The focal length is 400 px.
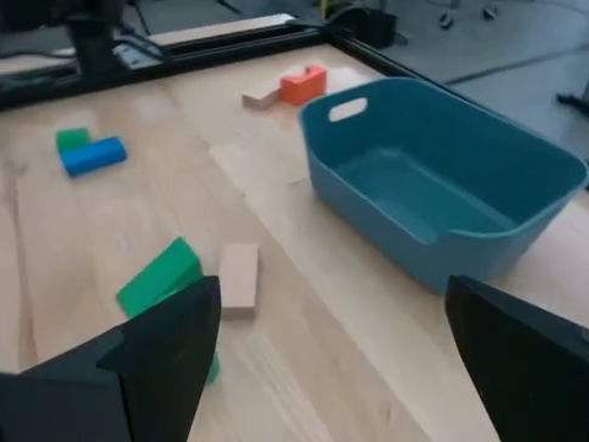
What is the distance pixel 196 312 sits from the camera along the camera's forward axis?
8.5 centimetres

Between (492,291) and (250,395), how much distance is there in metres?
0.19

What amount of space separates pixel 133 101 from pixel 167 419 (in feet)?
1.69

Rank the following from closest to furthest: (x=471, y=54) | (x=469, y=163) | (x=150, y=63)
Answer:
(x=469, y=163) → (x=150, y=63) → (x=471, y=54)

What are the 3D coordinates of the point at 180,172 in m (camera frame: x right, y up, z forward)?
(-0.115, 0.049, 0.401)

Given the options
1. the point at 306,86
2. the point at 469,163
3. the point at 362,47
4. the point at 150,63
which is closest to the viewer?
the point at 469,163

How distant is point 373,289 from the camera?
297 millimetres

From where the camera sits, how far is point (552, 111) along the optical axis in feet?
7.44

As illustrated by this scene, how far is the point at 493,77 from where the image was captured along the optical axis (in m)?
2.58

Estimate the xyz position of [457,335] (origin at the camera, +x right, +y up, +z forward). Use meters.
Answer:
(0.041, -0.029, 0.100)

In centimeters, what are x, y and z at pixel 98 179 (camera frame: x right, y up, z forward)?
(-19.4, 4.1, 39.1)

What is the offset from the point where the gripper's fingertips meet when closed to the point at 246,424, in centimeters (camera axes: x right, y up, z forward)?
(-3.8, -9.8, 11.7)

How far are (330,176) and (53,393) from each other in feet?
0.96

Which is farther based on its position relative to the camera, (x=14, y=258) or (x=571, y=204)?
(x=571, y=204)

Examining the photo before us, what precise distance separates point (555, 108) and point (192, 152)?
2545mm

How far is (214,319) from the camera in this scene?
0.317 ft

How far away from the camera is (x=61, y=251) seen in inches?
12.64

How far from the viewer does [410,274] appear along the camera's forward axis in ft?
0.97

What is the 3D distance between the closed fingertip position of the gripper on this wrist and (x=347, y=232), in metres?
0.23

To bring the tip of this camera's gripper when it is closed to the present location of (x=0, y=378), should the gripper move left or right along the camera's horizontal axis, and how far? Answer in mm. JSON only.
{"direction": "left", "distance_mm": 37}

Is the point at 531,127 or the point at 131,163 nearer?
the point at 131,163

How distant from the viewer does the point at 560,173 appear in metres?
0.30

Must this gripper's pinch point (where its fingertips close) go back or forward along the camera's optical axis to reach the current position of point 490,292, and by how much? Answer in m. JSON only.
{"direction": "back", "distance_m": 0.018}

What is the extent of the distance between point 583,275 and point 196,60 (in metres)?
0.53

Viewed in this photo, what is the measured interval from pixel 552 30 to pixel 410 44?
1.30 meters

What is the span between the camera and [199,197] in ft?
1.22

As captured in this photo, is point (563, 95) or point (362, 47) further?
point (563, 95)
